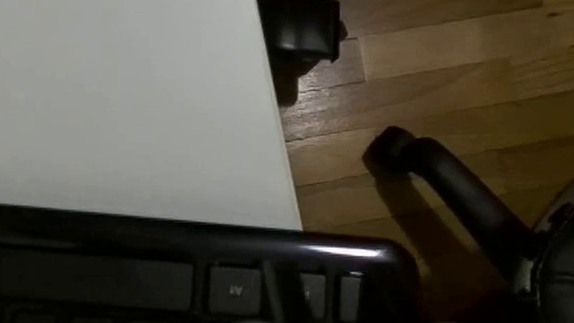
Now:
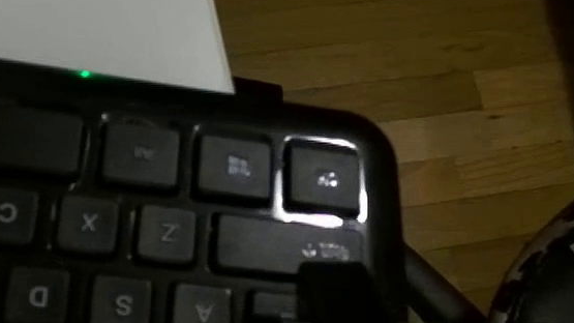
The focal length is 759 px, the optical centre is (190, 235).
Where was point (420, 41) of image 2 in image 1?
out of view
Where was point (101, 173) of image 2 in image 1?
[208, 308]
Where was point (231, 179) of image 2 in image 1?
hidden
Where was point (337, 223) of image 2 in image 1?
out of view
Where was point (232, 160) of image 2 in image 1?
hidden
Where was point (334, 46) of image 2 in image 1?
out of view
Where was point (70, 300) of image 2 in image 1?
out of view
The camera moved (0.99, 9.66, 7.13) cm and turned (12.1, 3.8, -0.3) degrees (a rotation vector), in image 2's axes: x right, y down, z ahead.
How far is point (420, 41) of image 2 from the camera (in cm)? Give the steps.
Same point in image 1: out of view, so can't triangulate
Depth ≈ 112.4 cm
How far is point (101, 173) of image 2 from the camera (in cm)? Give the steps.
Same point in image 1: (208, 308)
Lens distortion: small
With the camera's turn undone = (208, 308) rotated by (-12.1, -3.8, 0.3) degrees = (156, 476)
Disparity in y = 476 - 173 = 303 px
Pixels from centre = 476 - 235 = 241 px
Depth = (focal length × move down - pixels from centre × move ahead) / disparity = (759 × 9.66 - 241 × 7.13) / 303 = (7331.94 - 1718.33) / 303 = 5613.61 / 303 = 18.5 cm
